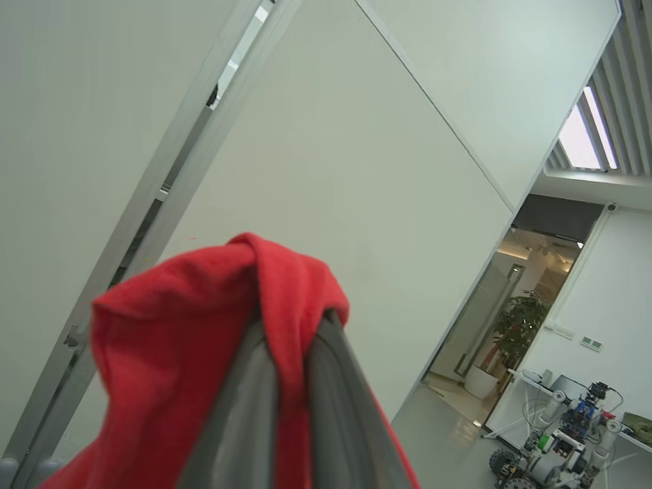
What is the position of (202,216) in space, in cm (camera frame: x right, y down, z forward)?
(-22.1, -4.9, 57.2)

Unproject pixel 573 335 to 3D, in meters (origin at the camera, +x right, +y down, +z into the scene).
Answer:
(2.485, 0.916, 3.626)

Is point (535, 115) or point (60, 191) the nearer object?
point (60, 191)

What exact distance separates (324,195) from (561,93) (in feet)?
3.089

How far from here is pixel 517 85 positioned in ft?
3.248

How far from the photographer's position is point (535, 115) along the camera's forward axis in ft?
3.586

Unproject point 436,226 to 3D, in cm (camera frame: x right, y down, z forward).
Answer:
(30.7, -5.1, 98.0)

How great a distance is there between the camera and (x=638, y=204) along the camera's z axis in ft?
11.525

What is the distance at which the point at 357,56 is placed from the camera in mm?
657

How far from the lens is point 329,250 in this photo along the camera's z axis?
770 millimetres

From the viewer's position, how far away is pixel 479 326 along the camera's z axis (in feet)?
14.761

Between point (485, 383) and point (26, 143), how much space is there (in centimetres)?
493.2

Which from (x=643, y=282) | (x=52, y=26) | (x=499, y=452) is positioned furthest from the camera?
(x=643, y=282)

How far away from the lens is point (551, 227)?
13.489 ft

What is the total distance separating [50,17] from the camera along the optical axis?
368mm

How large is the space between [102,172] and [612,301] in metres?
4.422

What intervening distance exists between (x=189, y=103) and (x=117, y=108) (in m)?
0.108

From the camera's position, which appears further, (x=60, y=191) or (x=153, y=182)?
(x=153, y=182)

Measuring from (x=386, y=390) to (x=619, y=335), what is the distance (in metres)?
3.430

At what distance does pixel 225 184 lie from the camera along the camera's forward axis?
57.8 centimetres

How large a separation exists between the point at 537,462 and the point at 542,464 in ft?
0.098

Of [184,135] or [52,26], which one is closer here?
[52,26]

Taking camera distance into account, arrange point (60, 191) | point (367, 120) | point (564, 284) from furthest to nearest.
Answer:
point (564, 284)
point (367, 120)
point (60, 191)
